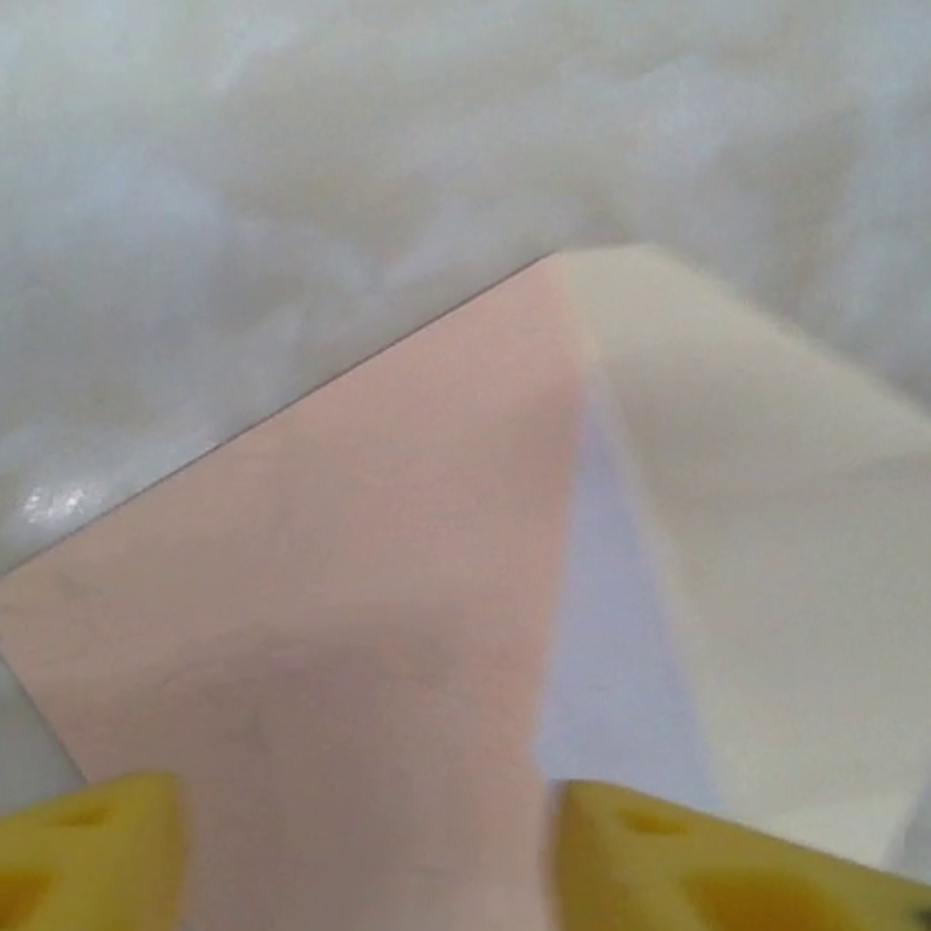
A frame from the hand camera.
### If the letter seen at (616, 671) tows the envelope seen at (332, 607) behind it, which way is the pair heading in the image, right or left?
right

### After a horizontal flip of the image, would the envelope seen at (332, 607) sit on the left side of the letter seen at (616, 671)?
no

